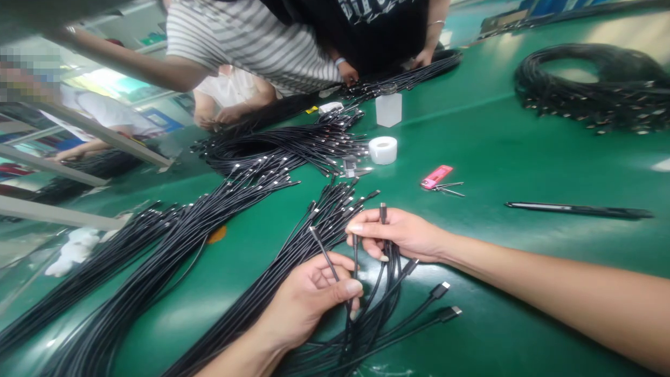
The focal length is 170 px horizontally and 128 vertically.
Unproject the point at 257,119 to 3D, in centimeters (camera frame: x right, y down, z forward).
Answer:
(-32.5, -38.6, 73.3)

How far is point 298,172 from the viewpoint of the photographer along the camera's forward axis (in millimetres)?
457

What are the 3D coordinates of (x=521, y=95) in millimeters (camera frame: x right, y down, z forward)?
(526, -347, 458)

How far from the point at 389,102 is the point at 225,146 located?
0.522 m

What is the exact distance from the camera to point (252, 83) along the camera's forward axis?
0.864m

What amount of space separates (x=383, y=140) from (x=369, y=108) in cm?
36.4

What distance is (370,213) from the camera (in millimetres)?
250

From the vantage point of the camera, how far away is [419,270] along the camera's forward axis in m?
0.235

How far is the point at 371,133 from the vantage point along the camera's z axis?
498mm

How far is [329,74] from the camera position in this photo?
753 millimetres

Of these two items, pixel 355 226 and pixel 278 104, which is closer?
pixel 355 226

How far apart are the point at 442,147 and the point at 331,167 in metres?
0.281

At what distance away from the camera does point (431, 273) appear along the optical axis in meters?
0.229

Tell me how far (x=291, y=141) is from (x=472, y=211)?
46.7cm

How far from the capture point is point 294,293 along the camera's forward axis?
192mm

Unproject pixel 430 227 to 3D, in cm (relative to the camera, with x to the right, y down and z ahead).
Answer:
(12.0, 6.5, 20.9)

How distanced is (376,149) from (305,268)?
32.4 centimetres

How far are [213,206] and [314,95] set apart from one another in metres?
0.787

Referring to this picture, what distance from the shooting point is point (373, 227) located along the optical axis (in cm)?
21.5
